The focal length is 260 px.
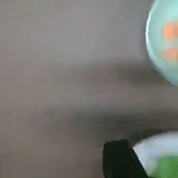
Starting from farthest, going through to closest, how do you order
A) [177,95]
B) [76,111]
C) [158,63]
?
[76,111]
[177,95]
[158,63]

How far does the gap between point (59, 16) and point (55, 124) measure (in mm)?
151

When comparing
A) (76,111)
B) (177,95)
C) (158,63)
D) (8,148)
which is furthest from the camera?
(8,148)

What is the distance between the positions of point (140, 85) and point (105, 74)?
0.047 meters

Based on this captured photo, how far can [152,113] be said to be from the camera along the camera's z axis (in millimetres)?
345

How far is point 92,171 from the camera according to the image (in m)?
0.369

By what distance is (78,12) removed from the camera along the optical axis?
0.338 m

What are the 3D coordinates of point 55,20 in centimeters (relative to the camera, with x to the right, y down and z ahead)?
(-4.6, -9.5, 34.4)

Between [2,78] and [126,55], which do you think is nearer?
[126,55]

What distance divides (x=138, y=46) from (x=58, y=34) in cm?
10.8

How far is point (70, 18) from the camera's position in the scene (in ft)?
1.118

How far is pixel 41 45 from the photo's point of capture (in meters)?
0.353

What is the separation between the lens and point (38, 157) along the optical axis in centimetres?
37.8

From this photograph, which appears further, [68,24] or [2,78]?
[2,78]

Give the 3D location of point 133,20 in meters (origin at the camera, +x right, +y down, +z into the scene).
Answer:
(0.057, -0.089, 0.330)

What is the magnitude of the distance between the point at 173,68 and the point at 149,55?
35 millimetres

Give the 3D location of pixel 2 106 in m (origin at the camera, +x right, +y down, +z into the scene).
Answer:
(-0.129, 0.026, 0.375)

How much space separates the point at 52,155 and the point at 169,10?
0.827 ft

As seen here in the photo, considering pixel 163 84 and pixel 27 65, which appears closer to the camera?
pixel 163 84

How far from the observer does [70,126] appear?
364mm

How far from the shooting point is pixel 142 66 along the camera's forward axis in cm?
33.7

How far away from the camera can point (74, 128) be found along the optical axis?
1.192 feet

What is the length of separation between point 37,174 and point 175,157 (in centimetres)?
19.2
